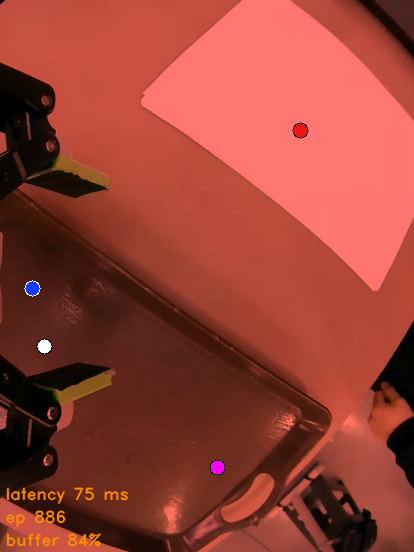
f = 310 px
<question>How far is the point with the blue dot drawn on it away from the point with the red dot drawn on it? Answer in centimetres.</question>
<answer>Best guess: 27.3 cm.</answer>
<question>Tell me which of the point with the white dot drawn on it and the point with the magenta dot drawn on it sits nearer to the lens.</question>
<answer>The point with the white dot drawn on it is the nearer one.</answer>
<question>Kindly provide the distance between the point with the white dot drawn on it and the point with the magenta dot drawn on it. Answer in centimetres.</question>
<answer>approx 21.3 cm</answer>
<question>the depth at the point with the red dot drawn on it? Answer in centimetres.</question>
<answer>Close to 25.5 cm.</answer>
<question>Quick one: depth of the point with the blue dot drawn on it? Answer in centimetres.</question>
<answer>Close to 23.0 cm.</answer>
